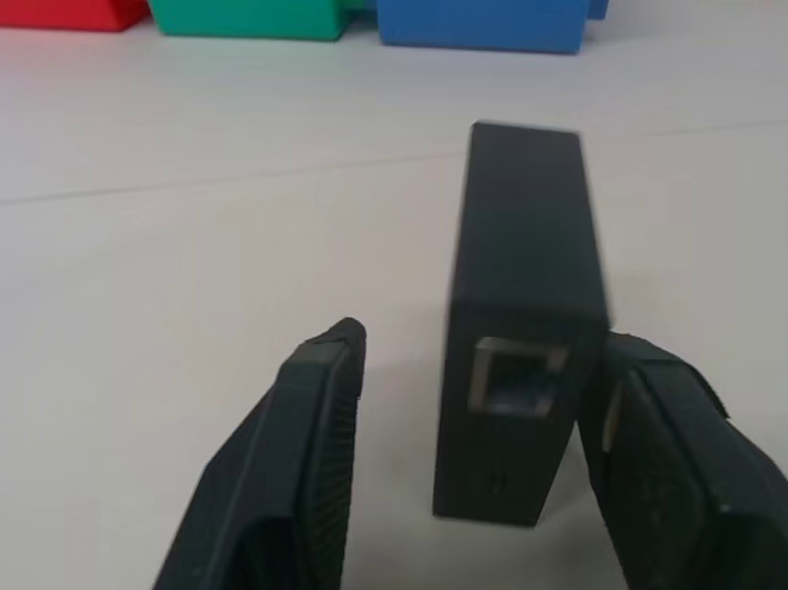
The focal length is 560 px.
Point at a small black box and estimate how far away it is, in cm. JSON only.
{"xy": [524, 257], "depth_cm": 8.0}
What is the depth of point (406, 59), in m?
0.302
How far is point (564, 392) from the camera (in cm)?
8.1
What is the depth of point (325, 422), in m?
0.070
